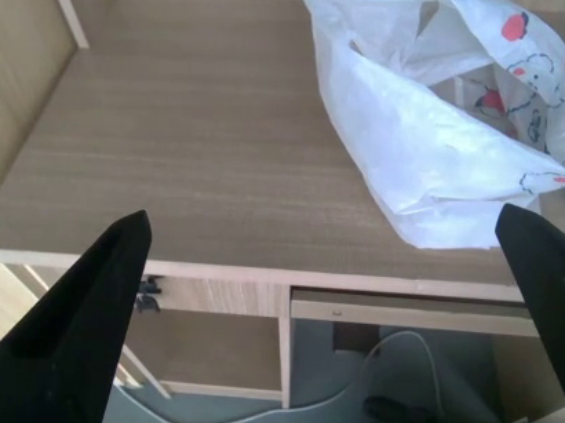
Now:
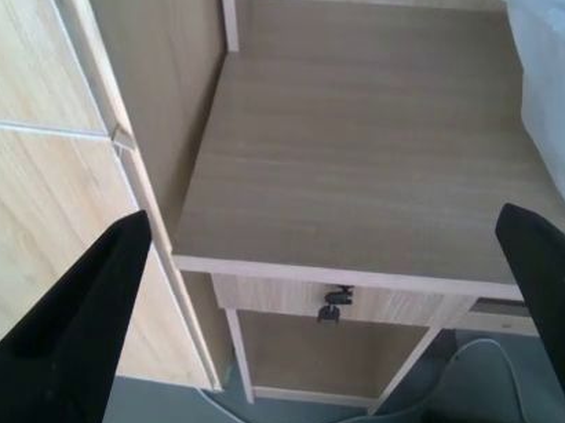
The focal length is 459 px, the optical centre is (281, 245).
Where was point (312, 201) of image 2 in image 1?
[120, 193]
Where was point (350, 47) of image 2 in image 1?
[203, 41]
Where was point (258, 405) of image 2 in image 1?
[175, 400]
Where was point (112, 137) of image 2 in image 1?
out of view
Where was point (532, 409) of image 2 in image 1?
[449, 401]
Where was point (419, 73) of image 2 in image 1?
[265, 65]
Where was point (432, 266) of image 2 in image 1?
[220, 254]
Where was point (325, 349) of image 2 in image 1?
[237, 343]
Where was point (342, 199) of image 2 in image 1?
[151, 190]
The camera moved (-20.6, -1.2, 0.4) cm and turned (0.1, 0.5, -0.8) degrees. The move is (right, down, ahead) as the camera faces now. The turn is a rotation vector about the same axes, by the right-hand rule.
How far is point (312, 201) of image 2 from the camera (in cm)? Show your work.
Match in image 1: (120, 193)
Lens distortion: small
Corrected for the turn = (120, 193) rotated by (-0.1, -0.5, 0.8) degrees = (116, 191)
Parallax in x = 116 - 312 = -196 px
Pixels from centre = 116 - 281 = -165 px
Depth = (focal length × move right - pixels from centre × move ahead) / parallax = (459 × (-20.6) - (-165) × 0.4) / (-196) = (-9455.4 - (-66)) / (-196) = -9389.4 / (-196) = 47.9 cm
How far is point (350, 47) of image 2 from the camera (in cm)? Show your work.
Match in image 1: (203, 41)
Lens distortion: small
Corrected for the turn = (203, 41) rotated by (-0.1, -0.5, 0.8) degrees = (202, 41)
Parallax in x = 202 - 350 = -148 px
Pixels from centre = 202 - 281 = -79 px
Depth = (focal length × move right - pixels from centre × move ahead) / parallax = (459 × (-20.6) - (-79) × 0.4) / (-148) = (-9455.4 - (-31.6)) / (-148) = -9423.8 / (-148) = 63.7 cm
